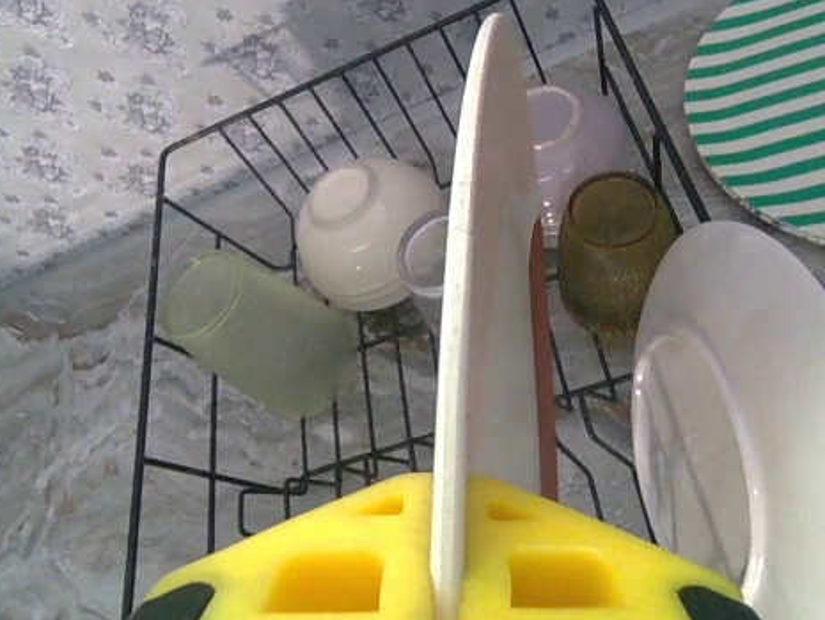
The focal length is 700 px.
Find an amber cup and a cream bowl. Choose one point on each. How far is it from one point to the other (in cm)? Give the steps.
Amber cup: pixel (614, 238), depth ≈ 35.5 cm
Cream bowl: pixel (362, 206), depth ≈ 45.8 cm
Difference across the image ≈ 14.1 cm
Depth difference = 45.8 - 35.5 = 10.3 cm
Distance = √(difference across the image² + depth difference²) = √(14.1² + 10.3²) = 17.5 cm
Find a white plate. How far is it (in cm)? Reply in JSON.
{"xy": [769, 457], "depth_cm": 22.7}
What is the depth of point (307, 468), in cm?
47.7
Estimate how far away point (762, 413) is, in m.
0.232
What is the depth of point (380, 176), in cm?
46.9
